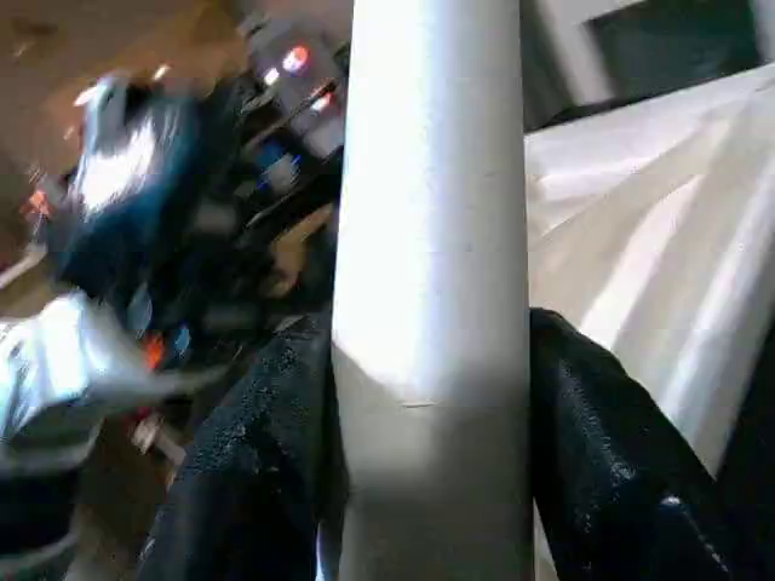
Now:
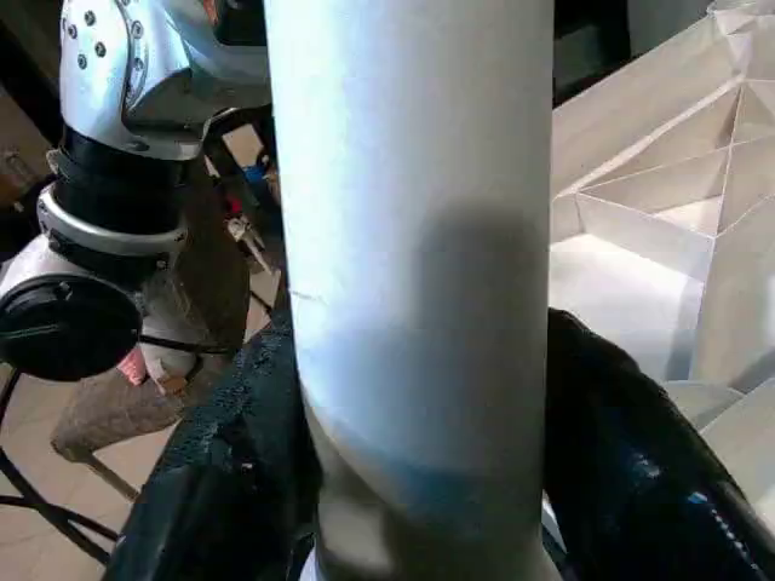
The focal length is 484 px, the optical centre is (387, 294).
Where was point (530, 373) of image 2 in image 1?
on the gripper
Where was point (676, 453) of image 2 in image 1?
on the gripper
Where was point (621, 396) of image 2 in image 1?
on the gripper
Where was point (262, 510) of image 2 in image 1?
on the gripper
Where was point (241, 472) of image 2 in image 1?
on the gripper
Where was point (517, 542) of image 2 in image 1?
on the gripper
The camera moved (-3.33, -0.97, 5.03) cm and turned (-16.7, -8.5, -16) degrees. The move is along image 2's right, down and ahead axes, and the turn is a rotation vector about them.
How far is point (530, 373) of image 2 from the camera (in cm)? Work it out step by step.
In image 1: it moves with the camera, so can't triangulate
Depth ≈ 7.4 cm
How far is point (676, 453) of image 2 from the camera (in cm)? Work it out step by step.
In image 1: it moves with the camera, so can't triangulate
Depth ≈ 6.1 cm
